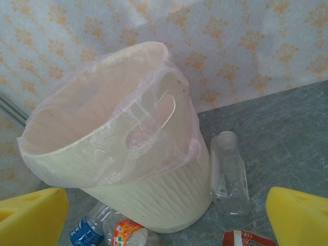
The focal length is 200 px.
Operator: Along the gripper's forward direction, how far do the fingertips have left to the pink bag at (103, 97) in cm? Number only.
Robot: 36
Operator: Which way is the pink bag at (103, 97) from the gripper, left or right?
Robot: left
